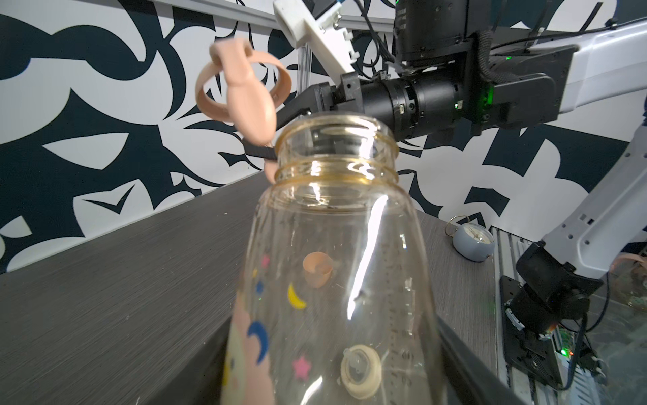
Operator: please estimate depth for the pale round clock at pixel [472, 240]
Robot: 53 centimeters
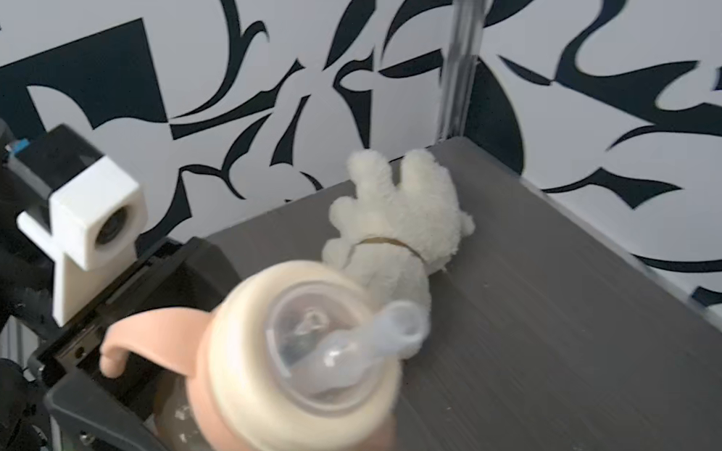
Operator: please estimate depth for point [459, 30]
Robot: 85 centimeters
